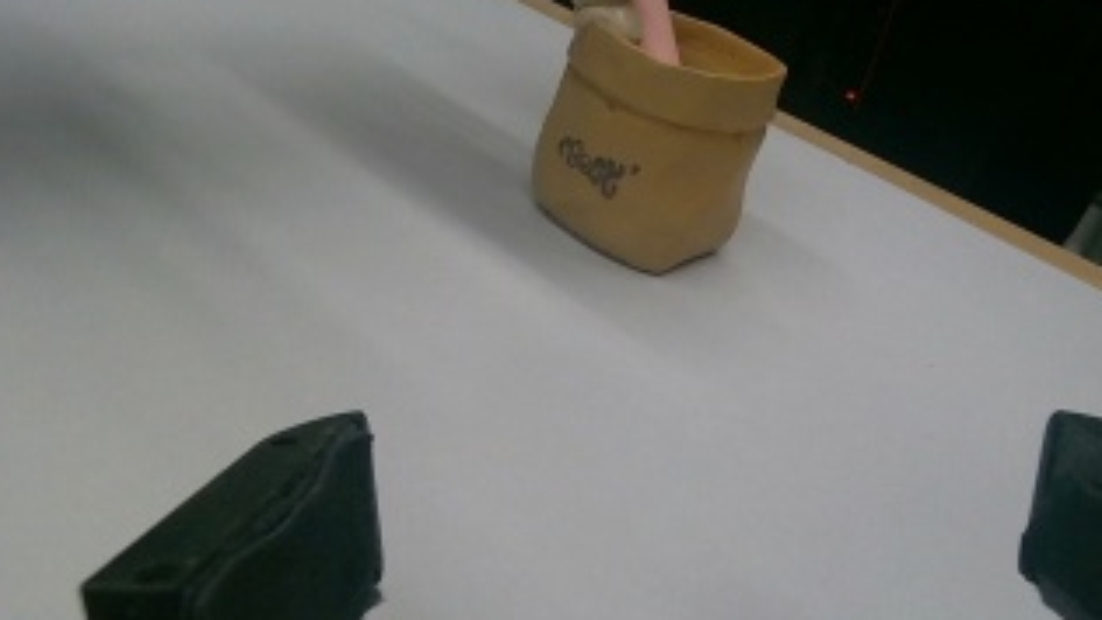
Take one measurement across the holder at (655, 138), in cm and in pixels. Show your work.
Real size: about 7.7 cm
Opposite edges: (552, 106), (748, 172)
Size in the image = sqrt((748 - 552)^2 + (172 - 106)^2) = 207 px
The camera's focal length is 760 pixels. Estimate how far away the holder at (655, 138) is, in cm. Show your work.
Distance = focal length * real size / size in the image = 760 * 7.7 / 207 = 28.3 cm
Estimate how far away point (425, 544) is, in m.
0.174
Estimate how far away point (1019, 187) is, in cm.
158.2
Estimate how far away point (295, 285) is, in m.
0.238
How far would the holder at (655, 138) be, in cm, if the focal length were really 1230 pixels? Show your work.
Distance = focal length * real size / size in the image = 1230 * 7.7 / 207 = 45.8 cm
